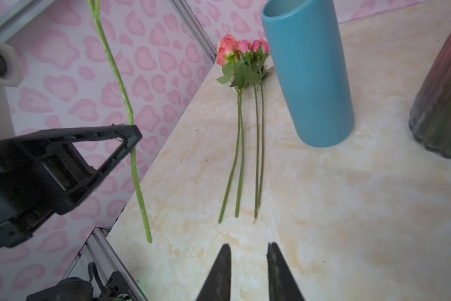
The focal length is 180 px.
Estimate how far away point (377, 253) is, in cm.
22.5
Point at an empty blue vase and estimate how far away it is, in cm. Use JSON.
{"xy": [307, 70], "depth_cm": 21.3}
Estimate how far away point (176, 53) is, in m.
0.697
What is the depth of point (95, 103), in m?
0.534
